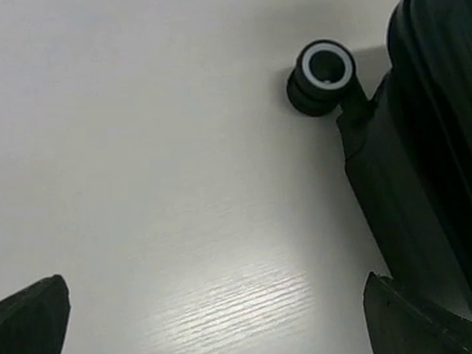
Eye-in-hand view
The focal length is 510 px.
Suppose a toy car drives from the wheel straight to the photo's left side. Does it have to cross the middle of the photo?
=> Yes
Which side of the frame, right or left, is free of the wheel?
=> Left
